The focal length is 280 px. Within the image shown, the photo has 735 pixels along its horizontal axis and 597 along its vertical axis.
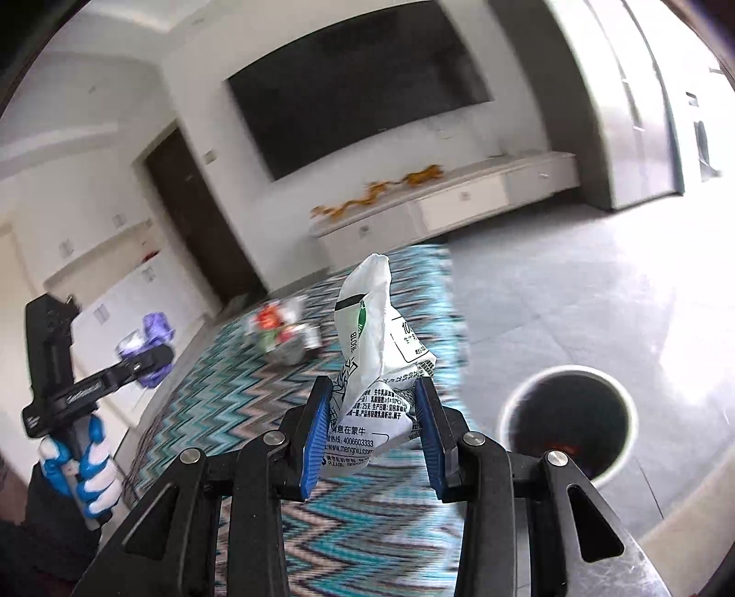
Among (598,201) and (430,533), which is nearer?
(430,533)

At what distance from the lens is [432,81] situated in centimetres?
130.3

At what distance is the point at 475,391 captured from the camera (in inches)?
30.64

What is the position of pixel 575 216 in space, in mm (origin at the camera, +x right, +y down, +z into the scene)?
(1252, -598, 1355)

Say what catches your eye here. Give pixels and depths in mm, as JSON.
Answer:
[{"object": "crumpled white milk wrapper", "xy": [376, 363], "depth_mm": 113}, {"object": "round bin", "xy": [567, 422], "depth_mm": 446}]

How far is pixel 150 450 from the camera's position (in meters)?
0.364

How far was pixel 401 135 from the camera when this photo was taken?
5.040 ft

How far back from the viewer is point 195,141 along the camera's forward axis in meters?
1.485

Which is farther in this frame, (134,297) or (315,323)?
(134,297)

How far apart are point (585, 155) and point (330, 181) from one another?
1.664 meters

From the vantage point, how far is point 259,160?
1592 mm

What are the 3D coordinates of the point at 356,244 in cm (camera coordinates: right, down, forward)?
(-10.3, -40.0, 165.0)

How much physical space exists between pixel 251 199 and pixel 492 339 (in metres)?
1.732

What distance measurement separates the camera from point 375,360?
0.114m

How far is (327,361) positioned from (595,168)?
73.21 inches

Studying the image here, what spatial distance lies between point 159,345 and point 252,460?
0.652 feet

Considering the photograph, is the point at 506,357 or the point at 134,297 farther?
the point at 134,297

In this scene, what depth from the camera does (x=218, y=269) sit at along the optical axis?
2615 millimetres
